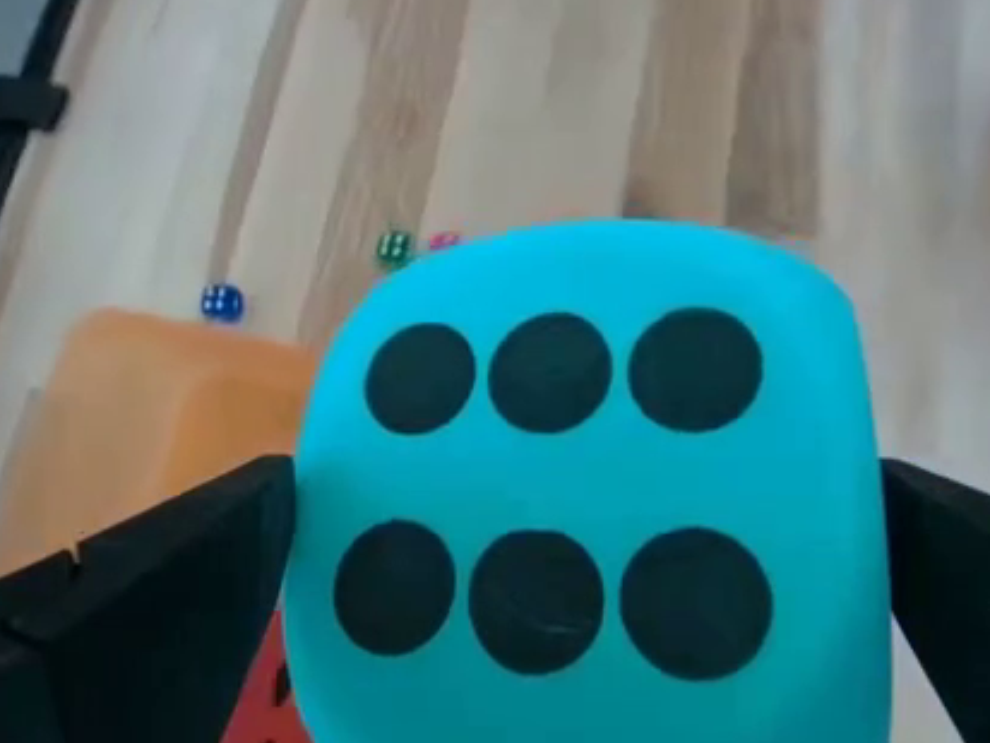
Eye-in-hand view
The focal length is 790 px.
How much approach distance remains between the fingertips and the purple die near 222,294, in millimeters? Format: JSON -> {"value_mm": 246}
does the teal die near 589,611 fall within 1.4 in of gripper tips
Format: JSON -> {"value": true}
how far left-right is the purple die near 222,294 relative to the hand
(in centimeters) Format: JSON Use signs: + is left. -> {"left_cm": 14.1}
